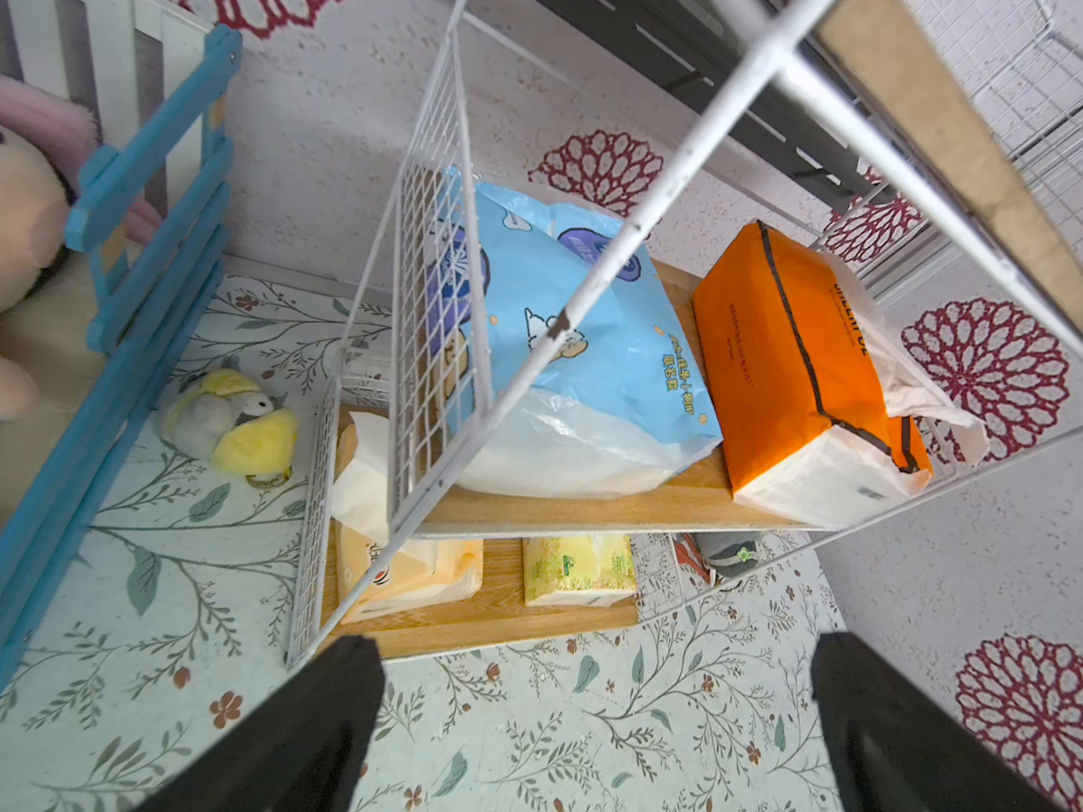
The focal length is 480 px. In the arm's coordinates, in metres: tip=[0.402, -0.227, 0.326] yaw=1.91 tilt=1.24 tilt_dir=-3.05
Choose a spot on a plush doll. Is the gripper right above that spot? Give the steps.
Plush doll: pixel (224, 421)
Going straight down, the gripper lands at: (314, 763)
Offset right in the picture: about -0.121 m
Offset up in the picture: about 0.166 m
Picture right, in the arm's axes = (cos(yaw), sin(yaw)) = (cos(1.91), sin(1.91)) = (-0.333, 0.943)
Picture up, in the arm's axes = (-sin(yaw), cos(yaw)) = (-0.943, -0.333)
Move = offset right * picture right + offset up * picture up = -0.121 * (-0.333, 0.943) + 0.166 * (-0.943, -0.333) = (-0.116, -0.169) m
Goal = tip + move = (0.402, -0.227) + (-0.116, -0.169) = (0.286, -0.396) m
Length of the move = sqrt((-0.116)^2 + (-0.169)^2) = 0.205 m
Lined up (within 0.02 m)? 0.205 >= 0.02, so no
